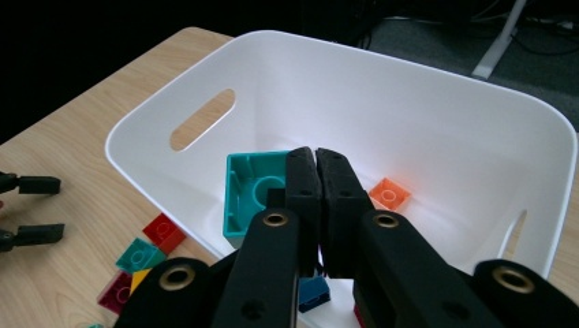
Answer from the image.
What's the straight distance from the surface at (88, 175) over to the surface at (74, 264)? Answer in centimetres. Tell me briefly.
About 13.1 centimetres apart.
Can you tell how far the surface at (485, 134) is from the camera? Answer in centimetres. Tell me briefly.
Somewhere near 20.7 centimetres.
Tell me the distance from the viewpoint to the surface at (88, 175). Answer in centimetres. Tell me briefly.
It's 40.1 centimetres away.
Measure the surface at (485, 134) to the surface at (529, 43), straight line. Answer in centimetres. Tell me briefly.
Around 174.0 centimetres, point to point.
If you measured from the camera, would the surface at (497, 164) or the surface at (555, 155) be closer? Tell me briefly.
The surface at (555, 155), I think.
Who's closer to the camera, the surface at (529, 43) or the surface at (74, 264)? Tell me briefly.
The surface at (74, 264) is in front.
